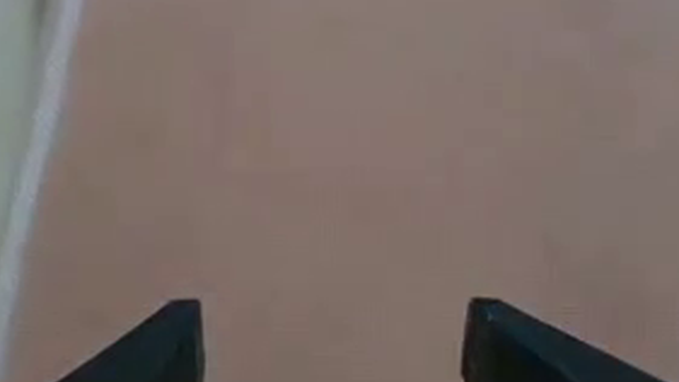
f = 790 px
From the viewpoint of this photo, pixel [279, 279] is 178 millimeters away.
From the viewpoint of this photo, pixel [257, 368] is 169 millimeters away.
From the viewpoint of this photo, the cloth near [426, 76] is 201 millimeters away.
